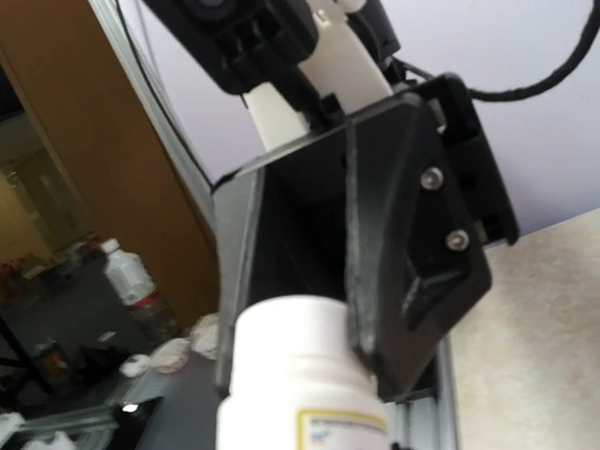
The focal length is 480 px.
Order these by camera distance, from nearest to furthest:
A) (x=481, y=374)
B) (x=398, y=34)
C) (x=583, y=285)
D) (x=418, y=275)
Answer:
(x=418, y=275) < (x=481, y=374) < (x=583, y=285) < (x=398, y=34)

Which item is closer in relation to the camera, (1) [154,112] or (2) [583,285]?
(2) [583,285]

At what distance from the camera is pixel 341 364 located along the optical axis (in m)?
0.083

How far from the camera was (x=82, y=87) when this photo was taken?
134.3cm

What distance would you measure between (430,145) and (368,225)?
3.7 cm

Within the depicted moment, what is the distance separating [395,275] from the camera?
0.100 m

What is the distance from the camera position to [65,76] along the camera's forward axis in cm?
133.3

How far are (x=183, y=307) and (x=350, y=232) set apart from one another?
62.00 inches

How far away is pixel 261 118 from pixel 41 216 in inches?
210.19

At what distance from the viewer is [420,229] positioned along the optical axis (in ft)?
0.445

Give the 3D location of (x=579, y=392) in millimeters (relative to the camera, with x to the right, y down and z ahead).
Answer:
(251, 148, 372)

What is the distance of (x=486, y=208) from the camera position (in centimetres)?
15.3

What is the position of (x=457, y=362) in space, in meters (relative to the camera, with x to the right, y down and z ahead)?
(0.175, 0.148, 0.492)

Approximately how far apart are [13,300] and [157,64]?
4.406 m

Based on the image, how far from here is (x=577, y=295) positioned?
484 mm

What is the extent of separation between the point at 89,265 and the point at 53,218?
2.224 feet

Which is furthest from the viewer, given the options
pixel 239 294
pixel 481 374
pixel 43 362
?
pixel 43 362

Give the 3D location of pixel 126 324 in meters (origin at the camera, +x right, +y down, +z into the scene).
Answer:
(-1.217, 0.716, 3.294)

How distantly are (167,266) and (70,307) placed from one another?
3.046 metres

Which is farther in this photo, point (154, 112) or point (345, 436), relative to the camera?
point (154, 112)

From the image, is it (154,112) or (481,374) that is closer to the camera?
(481,374)

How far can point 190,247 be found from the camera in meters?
1.504

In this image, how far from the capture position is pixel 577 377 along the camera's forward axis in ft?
1.273
